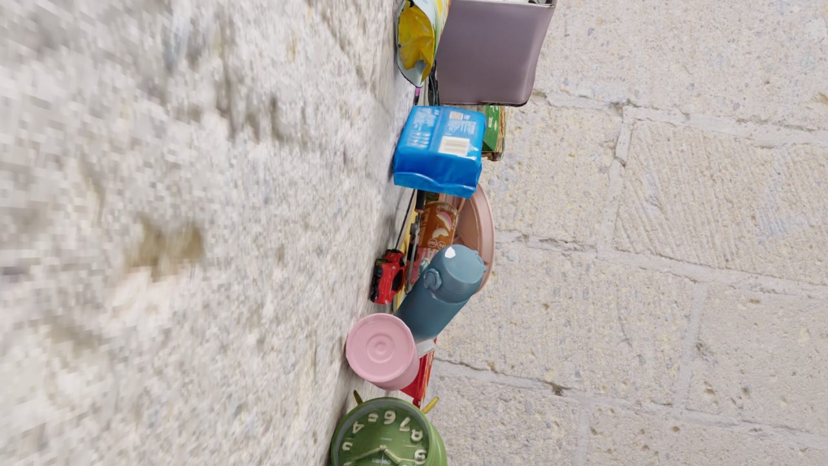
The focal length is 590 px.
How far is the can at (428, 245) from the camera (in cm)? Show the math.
Edge pixels: (440, 193), (414, 283)
Actual size across the line of sight ≈ 14.0 cm
Size in pixels = √((440 − 414)² + (283 − 193)²) = 94 px
Depth = focal length × actual size / size in pixels = 590 × 14.0 / 94 = 87.9 cm
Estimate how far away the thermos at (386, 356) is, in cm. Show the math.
Edge pixels: (384, 313), (384, 390)
Actual size across the line of sight ≈ 8.4 cm
Size in pixels = 390 − 313 = 77 px
Depth = focal length × actual size / size in pixels = 590 × 8.4 / 77 = 64.4 cm
